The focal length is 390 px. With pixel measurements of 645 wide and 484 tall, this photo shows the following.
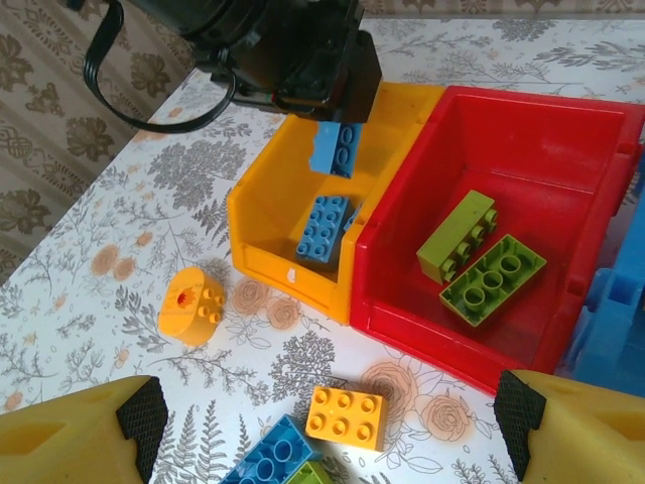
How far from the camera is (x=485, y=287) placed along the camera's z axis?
0.254 m

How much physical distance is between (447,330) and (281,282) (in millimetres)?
131

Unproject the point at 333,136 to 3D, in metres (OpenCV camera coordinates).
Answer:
(0.006, -0.078, 0.294)

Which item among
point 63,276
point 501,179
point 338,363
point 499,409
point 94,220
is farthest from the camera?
point 94,220

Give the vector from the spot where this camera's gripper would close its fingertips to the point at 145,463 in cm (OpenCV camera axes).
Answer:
(-4.0, 1.3, -0.8)

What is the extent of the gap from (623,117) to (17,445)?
29.1cm

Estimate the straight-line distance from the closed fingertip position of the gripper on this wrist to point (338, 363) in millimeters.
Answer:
204

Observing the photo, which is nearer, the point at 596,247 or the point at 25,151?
the point at 596,247

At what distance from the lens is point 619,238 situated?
0.846 ft

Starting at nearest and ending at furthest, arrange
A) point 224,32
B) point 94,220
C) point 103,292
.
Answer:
point 224,32 < point 103,292 < point 94,220

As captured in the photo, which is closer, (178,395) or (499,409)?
(499,409)

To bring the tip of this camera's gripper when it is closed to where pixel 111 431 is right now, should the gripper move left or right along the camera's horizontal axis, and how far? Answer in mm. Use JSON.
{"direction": "left", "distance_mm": 41}

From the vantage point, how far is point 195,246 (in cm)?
40.9

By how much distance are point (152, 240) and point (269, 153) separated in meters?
0.203

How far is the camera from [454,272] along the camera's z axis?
278 mm

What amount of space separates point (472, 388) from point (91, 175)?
0.617 meters

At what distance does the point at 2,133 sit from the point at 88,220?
0.161 m

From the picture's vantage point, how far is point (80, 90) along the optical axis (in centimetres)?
56.3

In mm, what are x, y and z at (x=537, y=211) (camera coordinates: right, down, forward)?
(157, -23, 289)

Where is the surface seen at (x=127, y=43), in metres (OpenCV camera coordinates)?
(-0.301, -0.301, 0.592)

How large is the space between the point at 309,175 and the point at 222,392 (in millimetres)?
201

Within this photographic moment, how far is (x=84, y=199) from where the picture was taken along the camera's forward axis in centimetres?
54.0

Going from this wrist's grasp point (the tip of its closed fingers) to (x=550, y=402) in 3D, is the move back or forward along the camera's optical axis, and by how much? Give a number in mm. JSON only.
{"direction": "back", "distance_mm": 20}

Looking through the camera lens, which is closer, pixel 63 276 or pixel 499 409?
pixel 499 409

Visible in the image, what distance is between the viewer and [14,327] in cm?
45.1

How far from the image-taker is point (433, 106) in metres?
0.279

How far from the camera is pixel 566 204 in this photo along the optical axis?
283 millimetres
